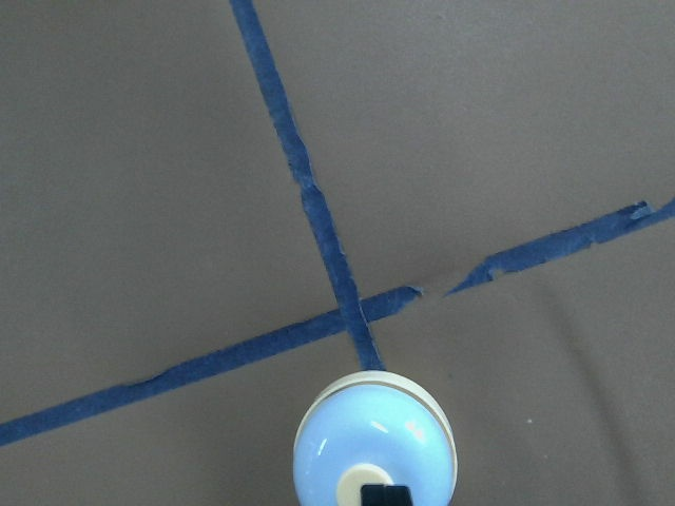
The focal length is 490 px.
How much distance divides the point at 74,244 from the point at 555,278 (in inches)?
8.42

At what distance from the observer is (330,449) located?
0.167 meters

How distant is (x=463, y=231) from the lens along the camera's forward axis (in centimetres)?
20.2

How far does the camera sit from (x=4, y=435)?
0.747ft

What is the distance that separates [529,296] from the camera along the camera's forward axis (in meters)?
0.197

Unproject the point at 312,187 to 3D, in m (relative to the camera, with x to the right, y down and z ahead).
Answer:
(-0.011, -0.028, 0.213)

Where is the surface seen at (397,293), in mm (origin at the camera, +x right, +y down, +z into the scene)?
(24, 18, 205)

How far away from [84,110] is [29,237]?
0.218 feet

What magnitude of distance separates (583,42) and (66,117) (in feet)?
0.767

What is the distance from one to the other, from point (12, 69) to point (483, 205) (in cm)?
23.5

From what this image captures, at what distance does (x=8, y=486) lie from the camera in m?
0.226

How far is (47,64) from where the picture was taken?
0.236 metres

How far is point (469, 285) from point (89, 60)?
0.205 metres

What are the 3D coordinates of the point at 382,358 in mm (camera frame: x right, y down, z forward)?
(18, 45, 204)

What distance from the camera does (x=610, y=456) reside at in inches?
7.44

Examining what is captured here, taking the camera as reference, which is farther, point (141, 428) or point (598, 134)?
point (141, 428)

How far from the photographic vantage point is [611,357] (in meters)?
0.191

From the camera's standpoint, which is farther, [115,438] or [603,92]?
[115,438]

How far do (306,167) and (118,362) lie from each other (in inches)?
4.84

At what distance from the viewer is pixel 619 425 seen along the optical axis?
18.9 centimetres
